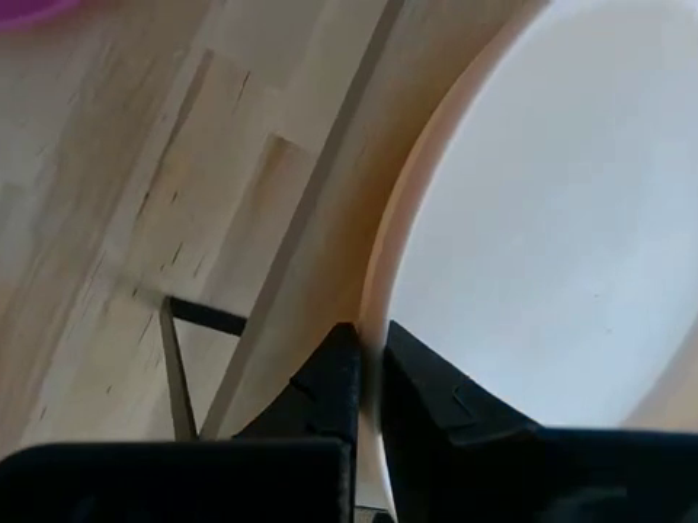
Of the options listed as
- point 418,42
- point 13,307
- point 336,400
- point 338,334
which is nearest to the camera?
point 336,400

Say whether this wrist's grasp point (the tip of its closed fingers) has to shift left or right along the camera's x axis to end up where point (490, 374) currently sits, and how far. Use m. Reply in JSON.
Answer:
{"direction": "right", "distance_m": 0.039}

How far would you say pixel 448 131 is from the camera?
0.102 meters

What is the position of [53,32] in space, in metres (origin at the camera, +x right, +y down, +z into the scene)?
(-0.133, -0.103, 0.202)

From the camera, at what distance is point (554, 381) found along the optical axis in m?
0.165

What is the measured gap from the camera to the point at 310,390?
2.82 inches

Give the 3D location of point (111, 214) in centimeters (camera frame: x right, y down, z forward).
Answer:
(-12.0, -2.4, 23.0)

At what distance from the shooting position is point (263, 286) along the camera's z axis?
124 mm

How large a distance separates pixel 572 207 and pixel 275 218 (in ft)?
0.529

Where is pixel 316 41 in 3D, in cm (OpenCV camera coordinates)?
(-1.8, -11.8, 25.2)

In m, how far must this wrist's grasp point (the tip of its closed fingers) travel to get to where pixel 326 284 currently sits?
0.023

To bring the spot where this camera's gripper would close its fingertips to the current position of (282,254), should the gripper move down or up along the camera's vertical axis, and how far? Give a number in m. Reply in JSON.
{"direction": "up", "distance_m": 0.021}

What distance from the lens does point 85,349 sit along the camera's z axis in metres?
0.240

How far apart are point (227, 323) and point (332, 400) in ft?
0.692

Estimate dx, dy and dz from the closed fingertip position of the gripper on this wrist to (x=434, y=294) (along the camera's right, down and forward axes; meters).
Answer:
(0.018, -0.010, 0.015)

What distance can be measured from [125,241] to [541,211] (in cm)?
19.5

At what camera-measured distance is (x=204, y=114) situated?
9.33 inches

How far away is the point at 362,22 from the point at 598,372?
8.23 inches

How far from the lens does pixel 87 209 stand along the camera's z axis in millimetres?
225

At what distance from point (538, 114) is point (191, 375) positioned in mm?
225

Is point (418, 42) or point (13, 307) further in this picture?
point (13, 307)

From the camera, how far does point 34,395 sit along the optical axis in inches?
9.22

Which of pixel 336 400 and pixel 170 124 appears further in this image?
pixel 170 124

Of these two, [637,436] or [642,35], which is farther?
[642,35]

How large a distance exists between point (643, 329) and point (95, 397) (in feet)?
0.859

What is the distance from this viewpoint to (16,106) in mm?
202

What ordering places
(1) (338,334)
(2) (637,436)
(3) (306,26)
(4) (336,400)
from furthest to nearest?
(3) (306,26)
(1) (338,334)
(4) (336,400)
(2) (637,436)
